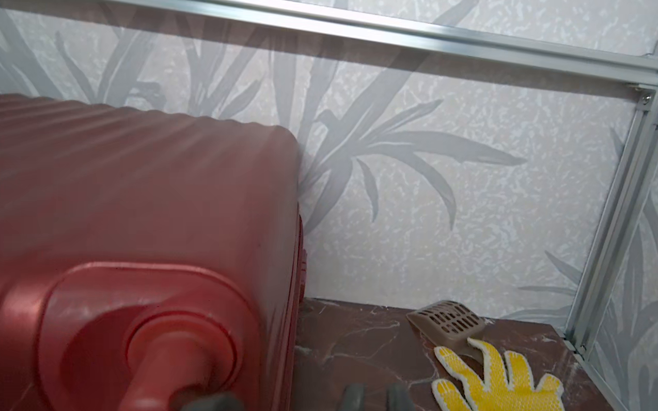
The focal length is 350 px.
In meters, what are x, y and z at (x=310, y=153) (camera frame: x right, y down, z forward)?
(-0.024, -0.074, 0.534)

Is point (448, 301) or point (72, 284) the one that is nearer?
point (72, 284)

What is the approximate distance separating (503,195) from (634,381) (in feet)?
0.993

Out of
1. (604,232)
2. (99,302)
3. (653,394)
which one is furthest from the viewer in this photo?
(604,232)

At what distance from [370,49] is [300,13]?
104 millimetres

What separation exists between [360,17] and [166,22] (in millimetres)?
267

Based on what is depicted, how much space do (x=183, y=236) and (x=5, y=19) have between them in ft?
1.827

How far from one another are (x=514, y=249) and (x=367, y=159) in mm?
278

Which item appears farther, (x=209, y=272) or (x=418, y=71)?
(x=418, y=71)

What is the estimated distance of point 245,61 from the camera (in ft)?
1.659

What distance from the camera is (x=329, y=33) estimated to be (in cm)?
44.5

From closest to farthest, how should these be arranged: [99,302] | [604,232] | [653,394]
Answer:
[99,302] → [653,394] → [604,232]

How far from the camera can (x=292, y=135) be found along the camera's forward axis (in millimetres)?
521

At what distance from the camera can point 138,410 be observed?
11.4cm

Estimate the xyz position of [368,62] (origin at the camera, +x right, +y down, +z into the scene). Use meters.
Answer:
(0.058, -0.189, 0.486)

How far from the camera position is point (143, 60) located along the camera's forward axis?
0.521 metres

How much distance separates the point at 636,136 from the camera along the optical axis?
449mm

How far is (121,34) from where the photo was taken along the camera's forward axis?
0.514 meters

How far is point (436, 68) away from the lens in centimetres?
47.7

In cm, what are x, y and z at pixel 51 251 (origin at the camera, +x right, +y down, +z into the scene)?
(-11.0, 1.7, 15.7)

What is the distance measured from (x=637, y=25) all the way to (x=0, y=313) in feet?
2.164

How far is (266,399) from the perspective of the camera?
0.183 meters

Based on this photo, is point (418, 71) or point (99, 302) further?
point (418, 71)
